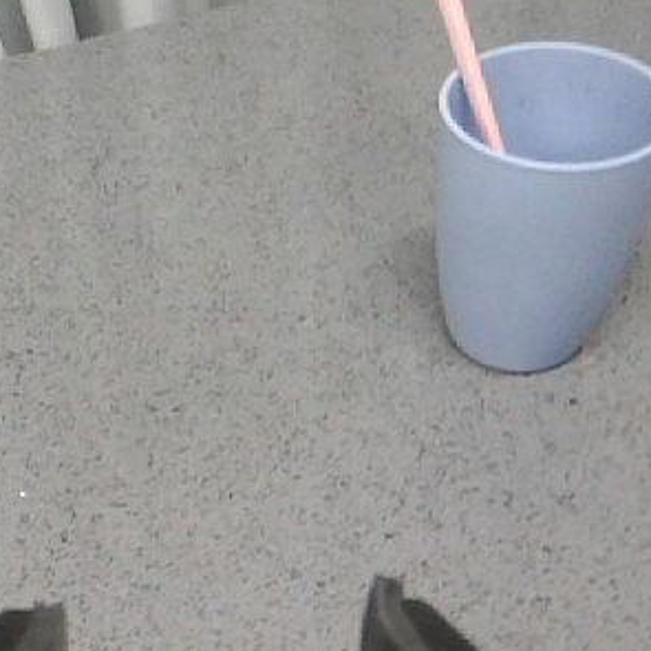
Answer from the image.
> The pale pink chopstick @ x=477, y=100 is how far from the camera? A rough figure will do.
About 38 centimetres
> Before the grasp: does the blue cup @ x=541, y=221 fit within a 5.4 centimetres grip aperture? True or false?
False
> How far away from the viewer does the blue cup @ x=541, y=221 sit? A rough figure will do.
About 36 centimetres
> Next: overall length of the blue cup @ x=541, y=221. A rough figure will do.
About 12 centimetres
